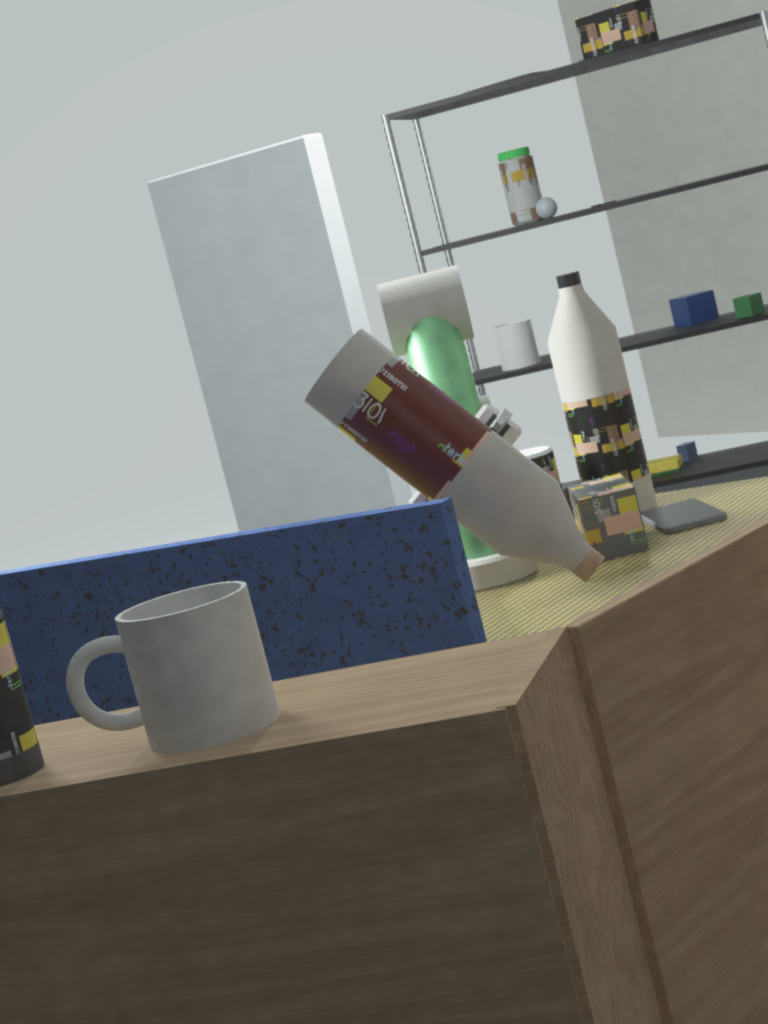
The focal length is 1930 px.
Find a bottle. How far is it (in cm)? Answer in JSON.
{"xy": [449, 456], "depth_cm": 176.8}
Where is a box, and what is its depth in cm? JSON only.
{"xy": [609, 516], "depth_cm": 216.5}
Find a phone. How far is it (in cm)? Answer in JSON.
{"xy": [682, 516], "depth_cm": 228.3}
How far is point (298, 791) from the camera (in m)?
1.036
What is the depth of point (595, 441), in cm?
241.9
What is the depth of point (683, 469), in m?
3.610
